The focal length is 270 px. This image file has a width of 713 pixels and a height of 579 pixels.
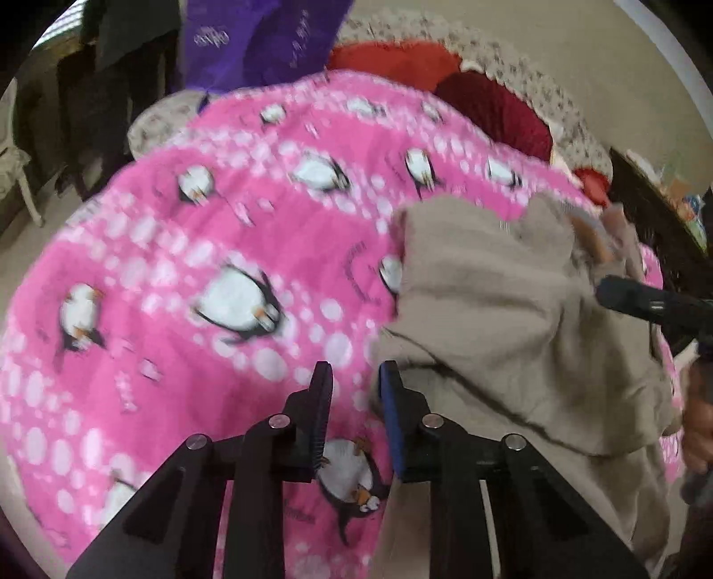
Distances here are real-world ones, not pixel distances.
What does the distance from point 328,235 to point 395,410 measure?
0.456ft

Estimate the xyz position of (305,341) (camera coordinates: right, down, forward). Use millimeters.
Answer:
(-29, 23, 150)

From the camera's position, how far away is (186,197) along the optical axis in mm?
173

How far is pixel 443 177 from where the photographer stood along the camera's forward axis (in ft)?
0.850

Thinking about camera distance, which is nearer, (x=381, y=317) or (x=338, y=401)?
(x=338, y=401)

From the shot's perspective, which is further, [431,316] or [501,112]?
[501,112]

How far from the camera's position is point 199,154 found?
7.74 inches

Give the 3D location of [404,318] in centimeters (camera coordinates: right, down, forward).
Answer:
(2.4, 1.0, 13.9)

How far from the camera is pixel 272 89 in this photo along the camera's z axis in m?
0.270

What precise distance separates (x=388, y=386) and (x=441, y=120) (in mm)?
355

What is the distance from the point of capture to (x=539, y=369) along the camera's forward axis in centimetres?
13.6

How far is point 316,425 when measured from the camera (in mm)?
85

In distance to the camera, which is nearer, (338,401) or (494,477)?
(494,477)

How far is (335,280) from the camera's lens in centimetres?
17.7

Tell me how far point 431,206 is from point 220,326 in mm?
153

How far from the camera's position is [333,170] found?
0.727ft

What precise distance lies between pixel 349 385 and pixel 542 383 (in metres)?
0.117

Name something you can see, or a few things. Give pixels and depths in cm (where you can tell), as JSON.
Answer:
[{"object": "purple bag", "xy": [258, 39]}, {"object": "pink penguin blanket", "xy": [214, 248], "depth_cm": 15.9}, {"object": "tan garment", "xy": [512, 320], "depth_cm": 13.7}]
